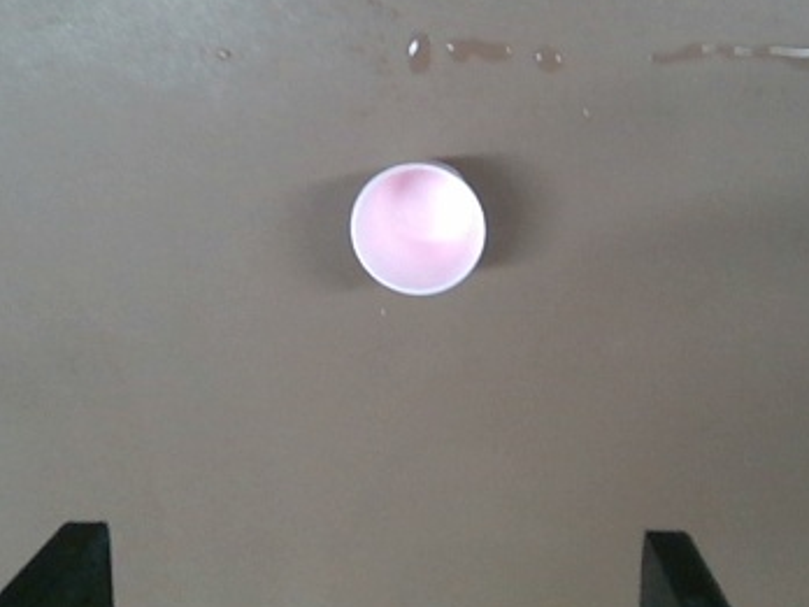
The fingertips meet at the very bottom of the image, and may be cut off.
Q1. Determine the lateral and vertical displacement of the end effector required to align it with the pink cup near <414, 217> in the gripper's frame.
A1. left: 0.4 centimeters, up: 3.9 centimeters

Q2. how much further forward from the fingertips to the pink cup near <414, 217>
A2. 44.2 centimeters

